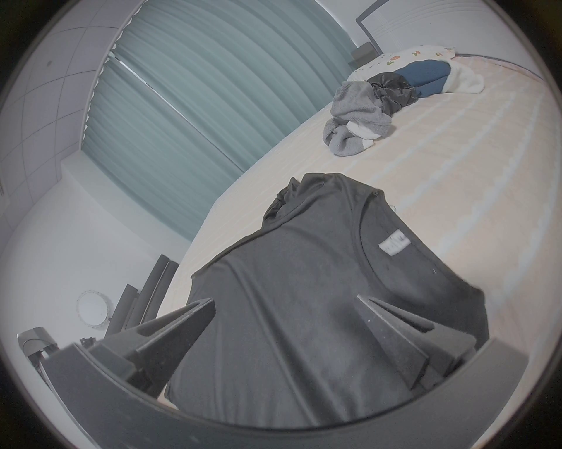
Query: I'd like the distance from the camera to point (325, 203). Round it. Tell me briefly.
Result: Point (325, 203) sits about 27 cm away.
Query: What's the distance to point (306, 362) from the camera position? Round it. Tell me briefly.
Result: 13 cm or so.
Query: For my depth test, please say which of point (279, 364) and point (375, 136) is the farther object. Tell me briefly.
Result: Point (375, 136) is deeper.
Query: What's the depth of point (400, 337) in this frame? Round it. Tell me briefly.
Result: Somewhere near 4 cm.
Query: Please estimate how far point (315, 291) lies from point (217, 158). Round it. Tell me briefly.
Result: approx 176 cm
Query: does point (315, 291) sit further than 40 cm away from the lens
Write 1 for yes and 0 for no.
Result: 0
Query: So how far is point (375, 136) from point (306, 362)? Round it. Tell me briefly.
Result: Approximately 41 cm.
